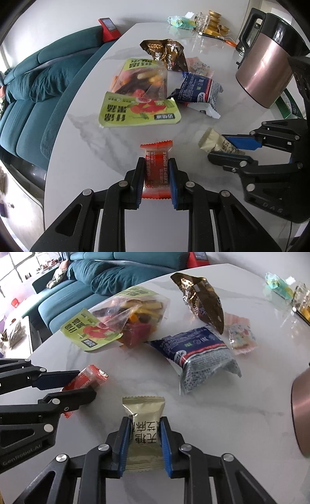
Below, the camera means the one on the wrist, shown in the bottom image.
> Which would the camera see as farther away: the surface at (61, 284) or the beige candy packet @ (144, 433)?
the surface at (61, 284)
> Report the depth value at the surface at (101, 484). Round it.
approx. 5 centimeters
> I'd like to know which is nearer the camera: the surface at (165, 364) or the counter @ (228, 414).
the counter @ (228, 414)
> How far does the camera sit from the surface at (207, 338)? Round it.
approx. 14 centimeters
